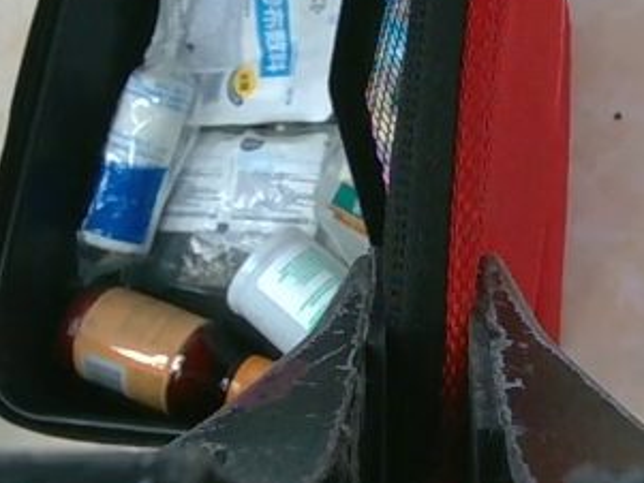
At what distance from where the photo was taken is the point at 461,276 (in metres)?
0.116

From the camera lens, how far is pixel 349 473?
0.226 ft

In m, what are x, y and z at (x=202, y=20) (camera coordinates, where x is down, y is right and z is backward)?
(-0.107, -0.056, -0.450)

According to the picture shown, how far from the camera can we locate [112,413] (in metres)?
0.414

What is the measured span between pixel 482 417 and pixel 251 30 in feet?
1.214

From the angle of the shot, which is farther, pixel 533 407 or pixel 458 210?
pixel 458 210

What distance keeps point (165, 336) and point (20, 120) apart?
11.3cm

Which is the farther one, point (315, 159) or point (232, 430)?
point (315, 159)

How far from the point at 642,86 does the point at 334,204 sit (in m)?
0.154

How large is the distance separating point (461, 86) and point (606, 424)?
0.169 feet

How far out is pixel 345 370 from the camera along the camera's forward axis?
0.317 feet

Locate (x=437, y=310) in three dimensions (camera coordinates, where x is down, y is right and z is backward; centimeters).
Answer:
(0.8, 1.4, -11.3)

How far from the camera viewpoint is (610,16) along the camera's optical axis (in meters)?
0.429

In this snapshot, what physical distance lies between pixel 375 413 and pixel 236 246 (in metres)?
0.351

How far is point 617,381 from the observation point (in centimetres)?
38.9

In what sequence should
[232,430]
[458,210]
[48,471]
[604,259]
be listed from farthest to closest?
[604,259]
[458,210]
[232,430]
[48,471]

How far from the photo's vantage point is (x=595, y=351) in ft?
1.297

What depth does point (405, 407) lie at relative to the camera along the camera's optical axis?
11.3 cm

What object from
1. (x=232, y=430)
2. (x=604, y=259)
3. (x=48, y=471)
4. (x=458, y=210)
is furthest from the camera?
(x=604, y=259)

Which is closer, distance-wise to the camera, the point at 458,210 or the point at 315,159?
the point at 458,210

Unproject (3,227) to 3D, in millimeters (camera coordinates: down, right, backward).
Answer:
(-7, -131, -411)

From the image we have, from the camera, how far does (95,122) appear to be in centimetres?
44.6
